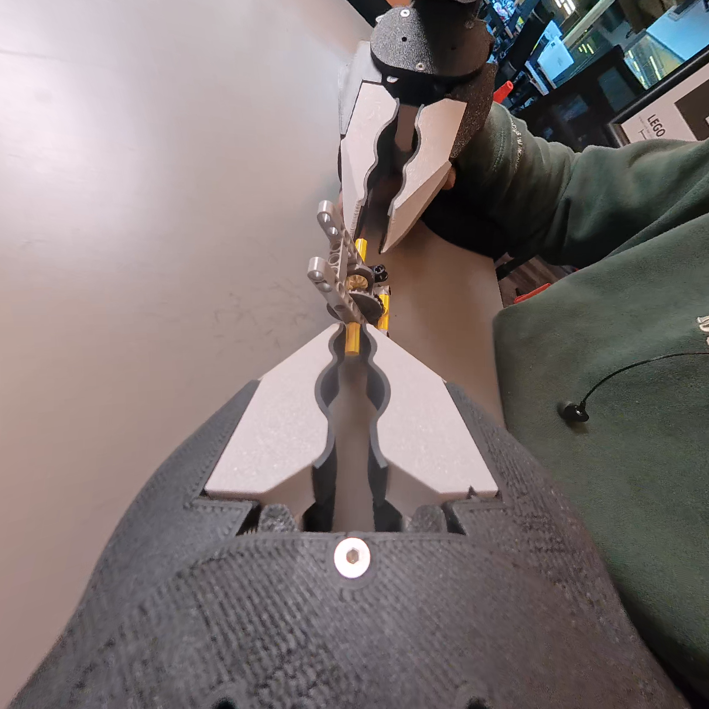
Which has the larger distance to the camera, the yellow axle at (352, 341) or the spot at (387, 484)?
Probably the yellow axle at (352, 341).

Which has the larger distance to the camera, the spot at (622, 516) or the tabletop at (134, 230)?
Probably the spot at (622, 516).

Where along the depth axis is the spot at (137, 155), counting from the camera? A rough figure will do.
About 0.15 m from the camera.

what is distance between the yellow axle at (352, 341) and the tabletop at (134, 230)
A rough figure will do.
I'd say 0.11 m.

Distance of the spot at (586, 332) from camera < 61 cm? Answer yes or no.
yes

